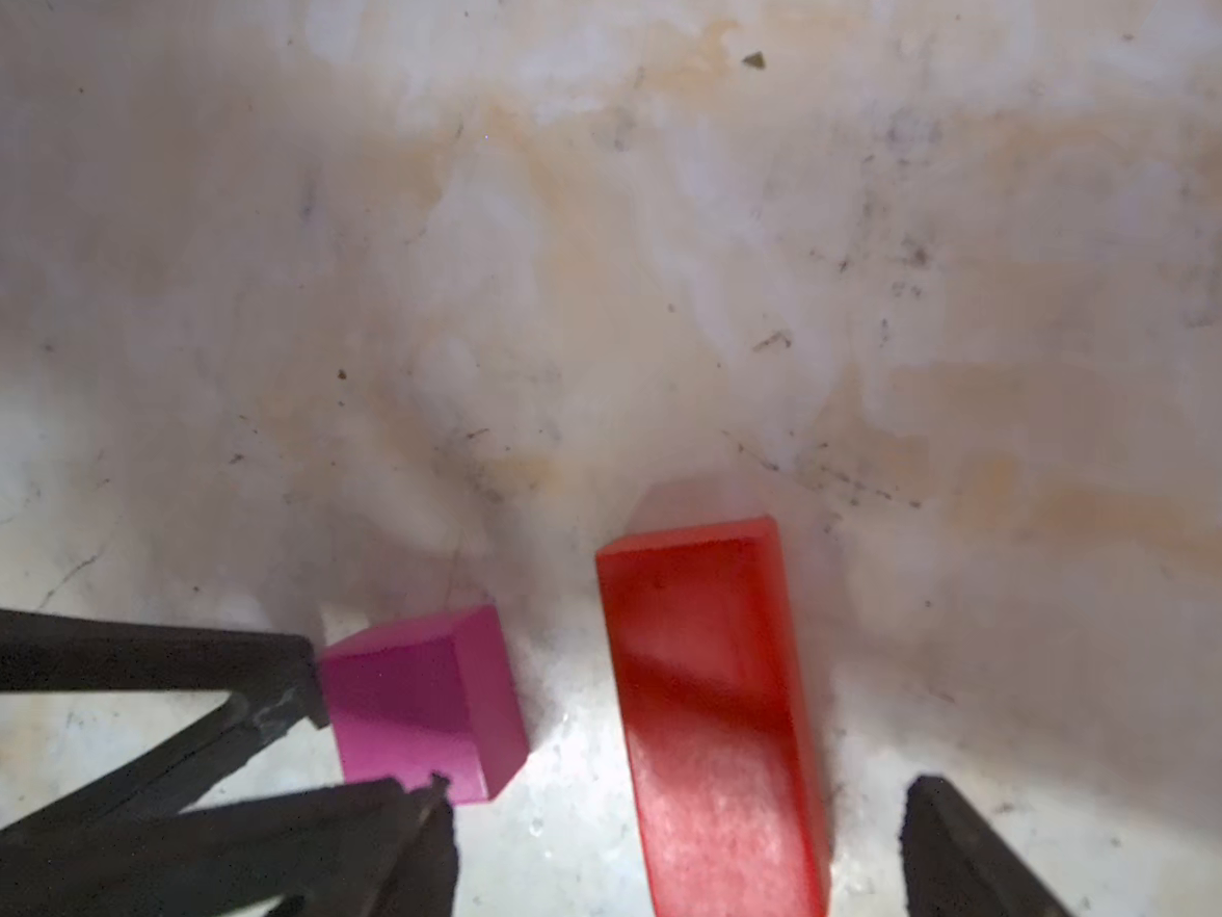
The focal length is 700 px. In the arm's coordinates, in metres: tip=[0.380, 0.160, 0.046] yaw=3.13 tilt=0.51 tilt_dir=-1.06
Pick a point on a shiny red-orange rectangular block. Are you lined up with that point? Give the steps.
Shiny red-orange rectangular block: at (712, 727)
Where the gripper would land: (701, 776)
Offset right in the image ≈ 0.002 m
Offset up in the image ≈ 0.007 m
Image right, in the arm's axes = (cos(yaw), sin(yaw)) = (cos(3.13), sin(3.13)) = (-1.000, 0.012)
Image up, in the arm's axes = (-sin(yaw), cos(yaw)) = (-0.012, -1.000)
Move = offset right * image right + offset up * image up = 0.002 * (-1.000, 0.012) + 0.007 * (-0.012, -1.000) = (-0.002, -0.007) m
Target = tip + move = (0.380, 0.160) + (-0.002, -0.007) = (0.378, 0.153) m
Distance to move = sqrt((-0.002)^2 + (-0.007)^2) = 0.007 m
Lined up (within 0.02 m)? 0.007 < 0.02, so yes
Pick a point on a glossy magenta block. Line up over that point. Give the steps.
Glossy magenta block: at (422, 705)
Where the gripper would land: (701, 776)
Offset right in the image ≈ -0.052 m
Offset up in the image ≈ 0.004 m
Image right, in the arm's axes = (cos(yaw), sin(yaw)) = (cos(3.13), sin(3.13)) = (-1.000, 0.012)
Image up, in the arm's axes = (-sin(yaw), cos(yaw)) = (-0.012, -1.000)
Move = offset right * image right + offset up * image up = -0.052 * (-1.000, 0.012) + 0.004 * (-0.012, -1.000) = (0.052, -0.005) m
Target = tip + move = (0.380, 0.160) + (0.052, -0.005) = (0.432, 0.155) m
Distance to move = sqrt(0.052^2 + (-0.005)^2) = 0.052 m
Lined up before the move (within 0.02 m)? 0.052 >= 0.02, so no
